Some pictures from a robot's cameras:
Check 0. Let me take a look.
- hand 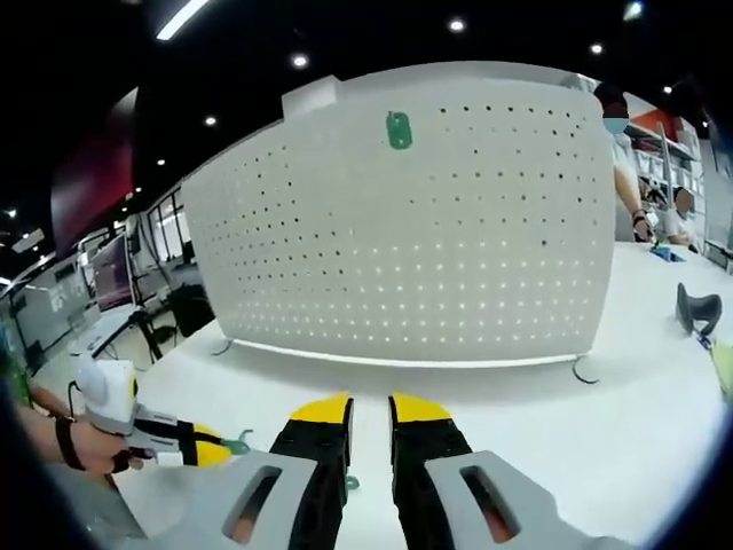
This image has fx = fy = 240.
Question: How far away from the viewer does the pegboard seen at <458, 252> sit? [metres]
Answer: 0.262

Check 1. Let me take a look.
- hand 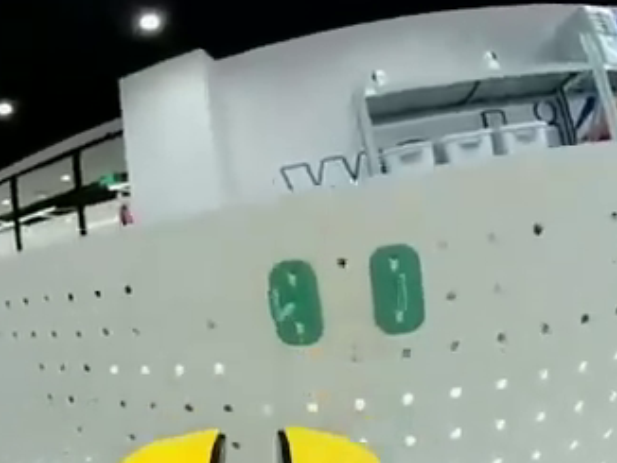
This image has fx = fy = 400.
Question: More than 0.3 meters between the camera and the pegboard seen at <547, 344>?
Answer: No

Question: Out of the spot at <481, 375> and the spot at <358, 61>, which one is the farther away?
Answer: spot at <358, 61>

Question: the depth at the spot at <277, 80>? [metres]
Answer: 2.736

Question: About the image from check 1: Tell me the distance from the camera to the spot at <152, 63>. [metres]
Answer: 2.999

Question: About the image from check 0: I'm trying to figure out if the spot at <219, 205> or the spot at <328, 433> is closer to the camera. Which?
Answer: spot at <328, 433>

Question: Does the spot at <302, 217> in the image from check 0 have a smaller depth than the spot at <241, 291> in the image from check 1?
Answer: No

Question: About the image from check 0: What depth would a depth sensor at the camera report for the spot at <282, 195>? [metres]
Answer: 0.300

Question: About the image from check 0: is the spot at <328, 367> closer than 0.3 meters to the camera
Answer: No

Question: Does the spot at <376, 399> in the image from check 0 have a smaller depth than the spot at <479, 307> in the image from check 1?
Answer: No

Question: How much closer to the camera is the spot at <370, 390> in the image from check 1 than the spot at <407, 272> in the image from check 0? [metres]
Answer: 0.094

